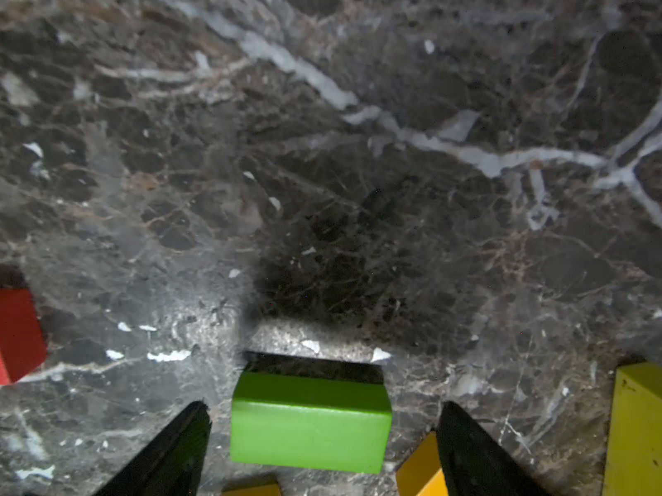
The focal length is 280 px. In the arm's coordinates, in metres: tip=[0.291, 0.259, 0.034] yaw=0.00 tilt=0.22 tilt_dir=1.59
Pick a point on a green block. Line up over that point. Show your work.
Green block: at (310, 423)
Spot straight below the gripper: (322, 379)
Offset right in the image ≈ -0.004 m
Offset up in the image ≈ -0.012 m
Image right, in the arm's axes = (cos(yaw), sin(yaw)) = (cos(0.00), sin(0.00)) = (1.000, 0.000)
Image up, in the arm's axes = (-sin(yaw), cos(yaw)) = (0.000, 1.000)
Move = offset right × image right + offset up × image up = -0.004 × (1.000, 0.000) + (-0.012) × (0.000, 1.000) = (-0.004, -0.012) m
Goal = tip + move = (0.291, 0.259) + (-0.004, -0.012) = (0.287, 0.247) m
Length of the move = √((-0.004)² + (-0.012)²) = 0.013 m
Already lined up (within 0.02 m)? 0.013 < 0.02, so yes
